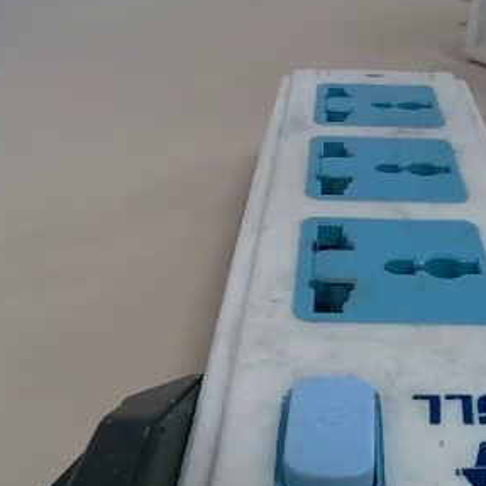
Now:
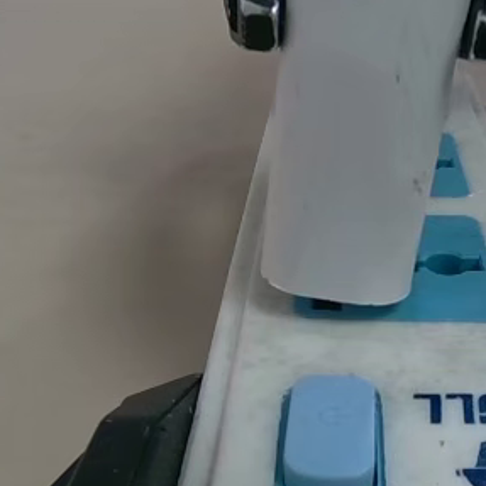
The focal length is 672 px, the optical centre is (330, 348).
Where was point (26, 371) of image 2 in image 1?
hidden
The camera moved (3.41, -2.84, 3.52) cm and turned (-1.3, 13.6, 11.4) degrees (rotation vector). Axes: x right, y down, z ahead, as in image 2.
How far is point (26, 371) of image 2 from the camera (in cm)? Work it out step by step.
Same point in image 1: hidden, so can't triangulate
Estimated depth ≈ 13.6 cm
